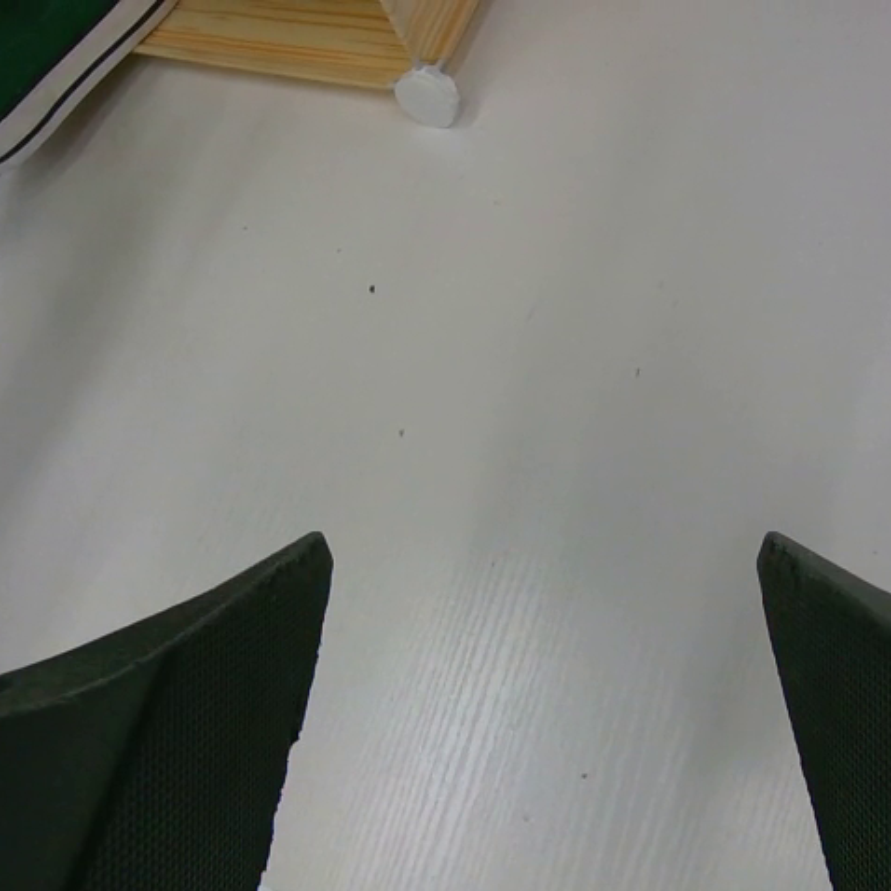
Measured sideways from the fingers, the position of the white round corner connector located at x=427, y=92 is sixty-three millimetres to the left.
The white round corner connector located at x=427, y=92 lies ahead of the gripper tips, along the gripper axis, by three hundred twenty-eight millimetres.
